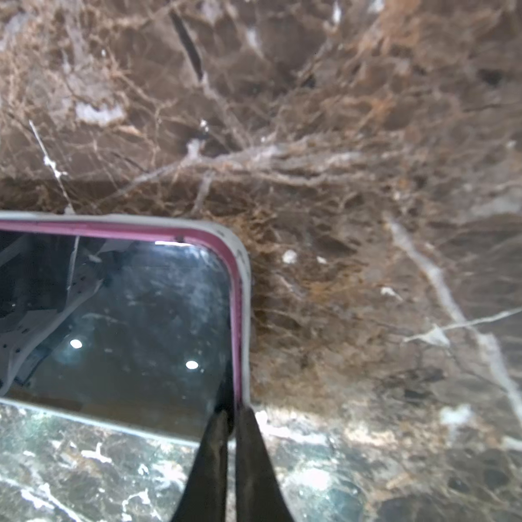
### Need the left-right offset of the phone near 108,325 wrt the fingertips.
Left by 3.9 cm.

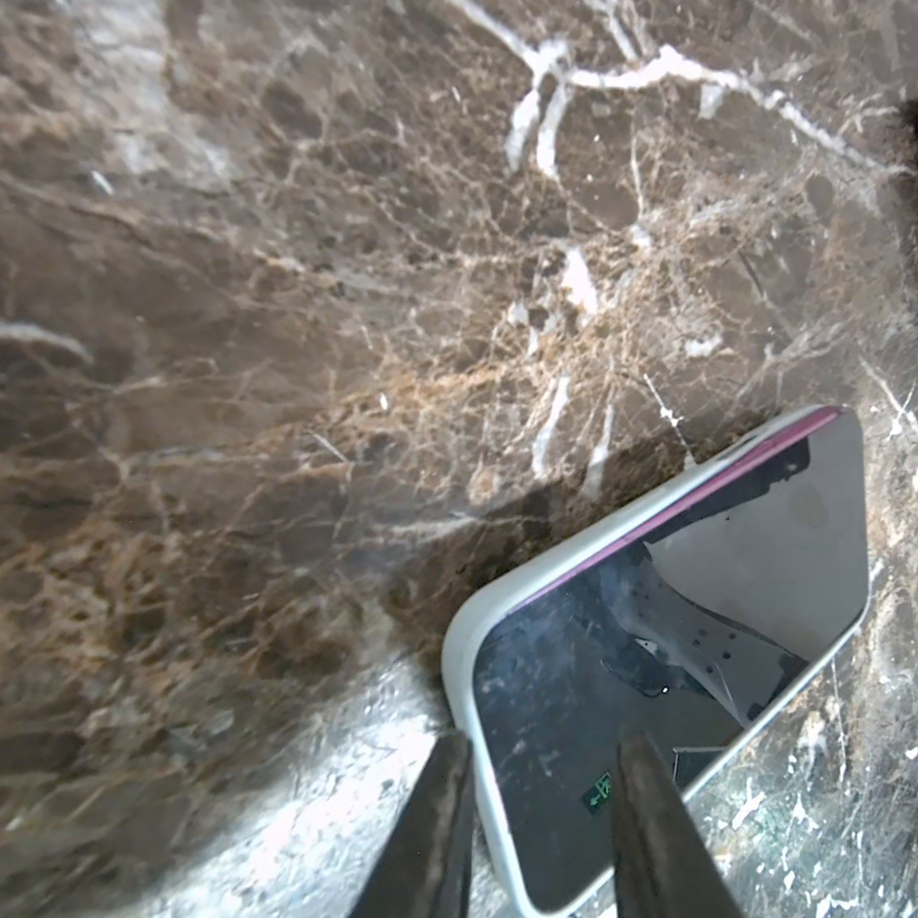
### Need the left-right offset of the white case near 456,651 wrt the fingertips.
Left by 1.6 cm.

